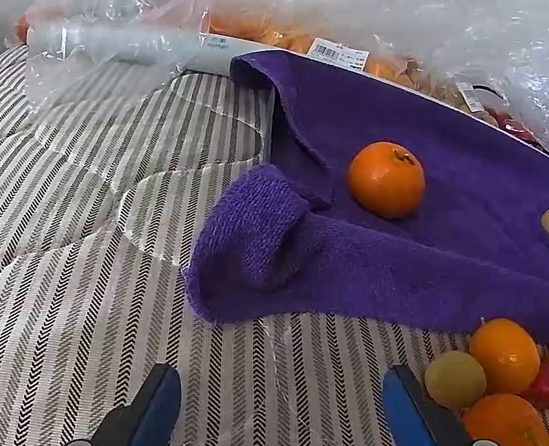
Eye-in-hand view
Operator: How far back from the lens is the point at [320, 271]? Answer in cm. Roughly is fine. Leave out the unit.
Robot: 15
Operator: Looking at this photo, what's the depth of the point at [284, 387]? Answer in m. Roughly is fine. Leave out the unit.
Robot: 0.13
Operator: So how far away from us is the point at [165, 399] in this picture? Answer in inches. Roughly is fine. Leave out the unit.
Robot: 4
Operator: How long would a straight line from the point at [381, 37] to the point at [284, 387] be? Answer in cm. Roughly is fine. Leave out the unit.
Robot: 40
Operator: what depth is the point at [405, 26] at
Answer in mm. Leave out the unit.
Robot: 403
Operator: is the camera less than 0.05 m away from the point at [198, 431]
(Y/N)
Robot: N
